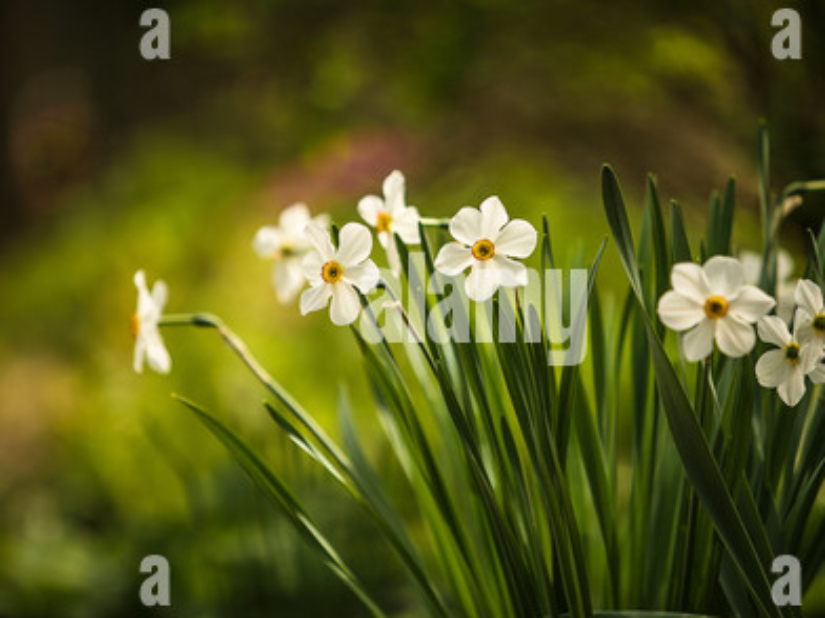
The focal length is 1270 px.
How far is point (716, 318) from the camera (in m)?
0.615
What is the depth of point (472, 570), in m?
0.751
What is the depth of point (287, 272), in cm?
84.6
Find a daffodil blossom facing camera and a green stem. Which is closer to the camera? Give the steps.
Daffodil blossom facing camera: at (714, 307), depth ≈ 61.4 cm
Green stem: at (247, 362), depth ≈ 73.8 cm
Compare the depths: 61.4 < 73.8
Answer: daffodil blossom facing camera
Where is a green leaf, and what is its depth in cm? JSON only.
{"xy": [285, 505], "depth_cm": 70.9}
